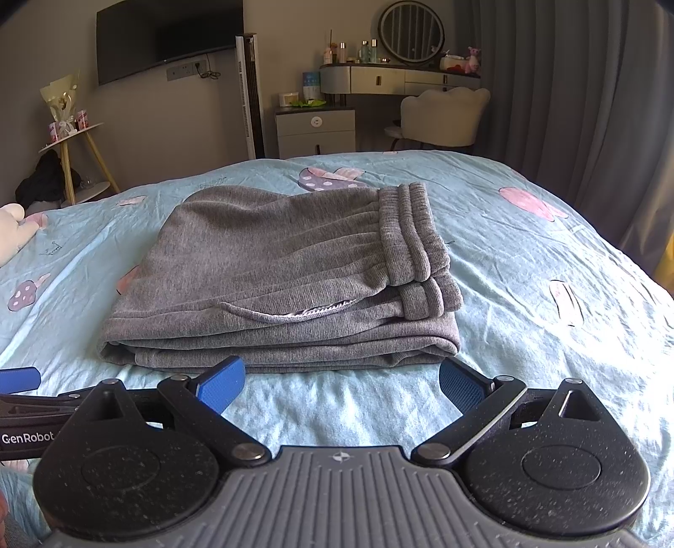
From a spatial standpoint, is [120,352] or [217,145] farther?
[217,145]

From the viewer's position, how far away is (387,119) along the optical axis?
1.51m

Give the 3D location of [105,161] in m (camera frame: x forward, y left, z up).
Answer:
(1.518, 1.540, 0.813)

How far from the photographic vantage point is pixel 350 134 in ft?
4.71

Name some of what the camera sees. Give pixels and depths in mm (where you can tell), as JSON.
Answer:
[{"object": "chair", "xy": [442, 113], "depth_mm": 1220}, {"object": "nightstand", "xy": [316, 130], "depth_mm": 1399}, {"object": "small round side table", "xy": [67, 168]}]

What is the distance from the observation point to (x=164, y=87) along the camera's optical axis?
4.594 feet

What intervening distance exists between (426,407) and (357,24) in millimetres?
1963

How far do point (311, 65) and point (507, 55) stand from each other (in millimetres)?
1087

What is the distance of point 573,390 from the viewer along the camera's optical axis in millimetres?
70

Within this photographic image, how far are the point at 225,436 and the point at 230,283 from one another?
0.697ft

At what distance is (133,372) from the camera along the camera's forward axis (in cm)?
23.6

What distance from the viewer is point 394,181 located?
0.54 m

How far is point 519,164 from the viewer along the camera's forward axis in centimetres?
129.9

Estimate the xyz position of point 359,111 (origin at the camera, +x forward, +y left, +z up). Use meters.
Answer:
(1.465, -0.098, 0.903)

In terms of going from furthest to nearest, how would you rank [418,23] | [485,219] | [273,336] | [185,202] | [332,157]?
1. [418,23]
2. [332,157]
3. [485,219]
4. [185,202]
5. [273,336]

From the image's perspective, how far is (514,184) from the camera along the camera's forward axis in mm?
555

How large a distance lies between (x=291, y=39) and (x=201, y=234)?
66.18 inches

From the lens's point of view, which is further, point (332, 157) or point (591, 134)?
point (591, 134)
